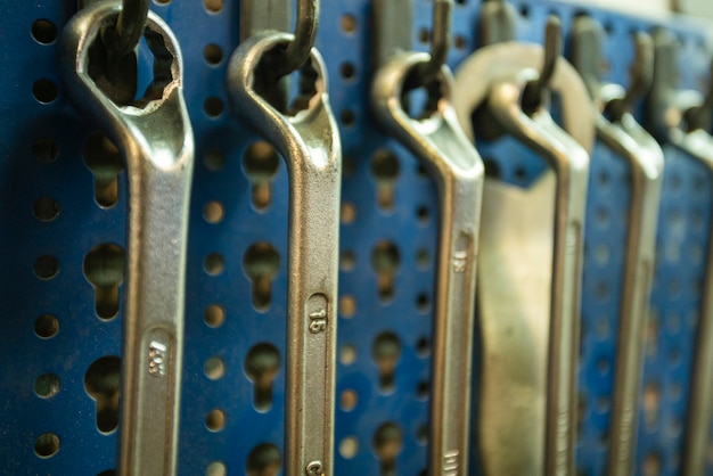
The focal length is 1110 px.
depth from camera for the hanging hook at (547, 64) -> Roughly 32.0 cm
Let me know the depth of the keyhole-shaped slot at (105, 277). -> Roughly 28.4 cm
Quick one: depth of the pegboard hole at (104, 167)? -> Roughly 28.2 cm
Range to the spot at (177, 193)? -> Roughly 25.7 cm
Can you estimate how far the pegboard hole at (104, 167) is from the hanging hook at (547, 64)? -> Roughly 13.0 cm
